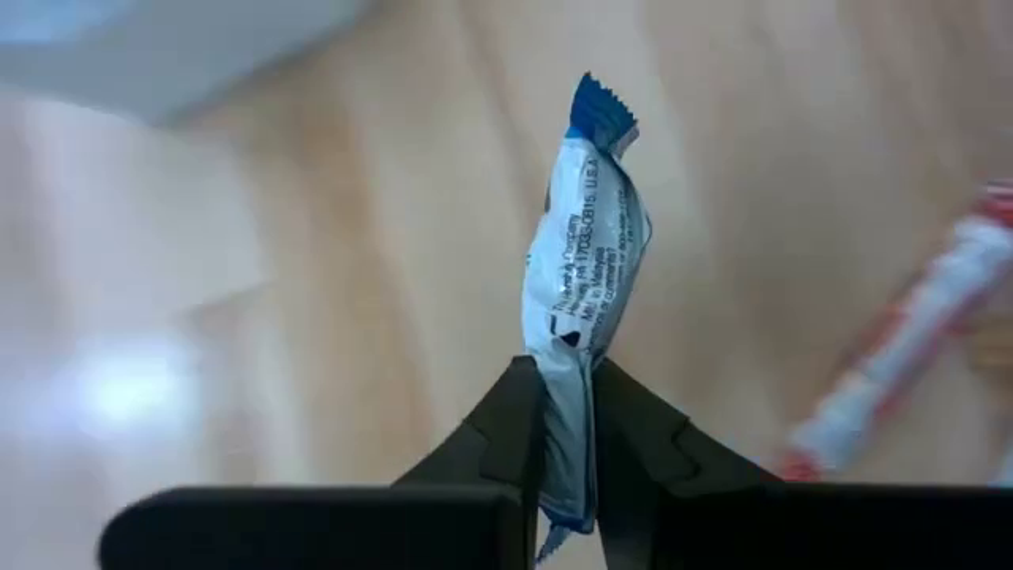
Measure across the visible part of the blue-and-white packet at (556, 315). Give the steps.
True span ≈ 1.7 cm
Endpoints: (522, 309), (615, 327)
Apparent span = sqrt((615 - 522)^2 + (327 - 309)^2) = 95 px
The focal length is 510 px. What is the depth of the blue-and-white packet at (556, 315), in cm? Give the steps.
Depth = focal length * true span / apparent span = 510 * 1.7 / 95 = 9.1 cm
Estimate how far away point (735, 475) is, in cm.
6.0
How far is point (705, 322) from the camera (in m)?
0.129
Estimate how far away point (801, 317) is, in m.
0.123
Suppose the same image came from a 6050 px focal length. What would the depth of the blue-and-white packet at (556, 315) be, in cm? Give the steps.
Depth = focal length * true span / apparent span = 6050 * 1.7 / 95 = 108.3 cm
